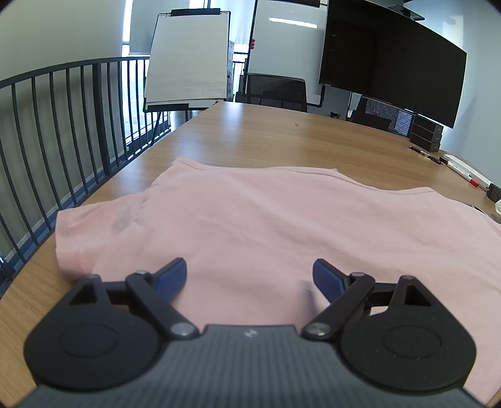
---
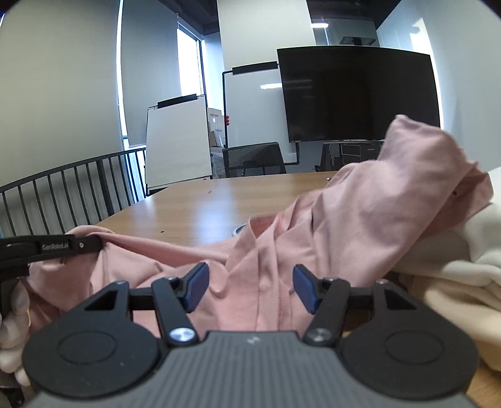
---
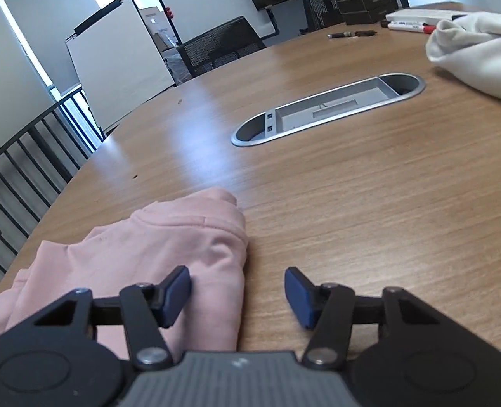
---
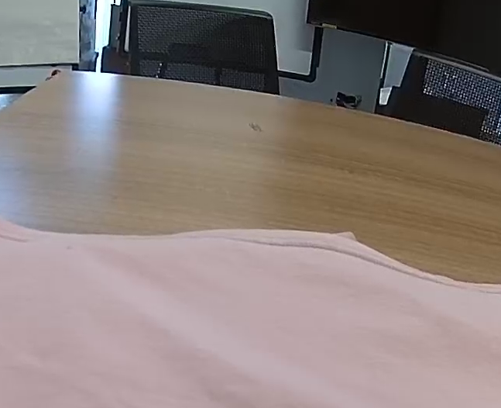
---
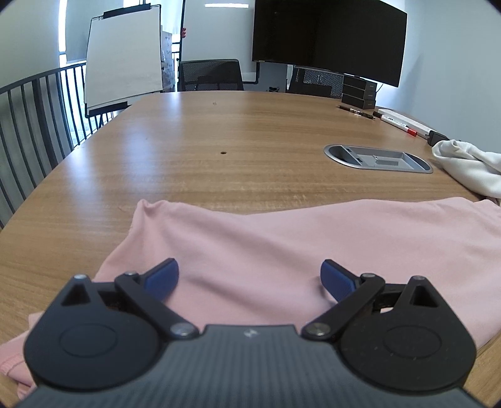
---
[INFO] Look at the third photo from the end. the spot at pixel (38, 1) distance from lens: 1697mm
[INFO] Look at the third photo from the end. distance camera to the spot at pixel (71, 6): 2112mm
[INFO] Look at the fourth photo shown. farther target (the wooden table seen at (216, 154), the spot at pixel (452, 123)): the spot at pixel (452, 123)
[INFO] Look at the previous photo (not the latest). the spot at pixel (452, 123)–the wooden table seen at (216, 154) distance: 1247mm
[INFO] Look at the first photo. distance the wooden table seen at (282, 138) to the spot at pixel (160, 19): 1431mm
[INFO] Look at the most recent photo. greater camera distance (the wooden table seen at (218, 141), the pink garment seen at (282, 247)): the wooden table
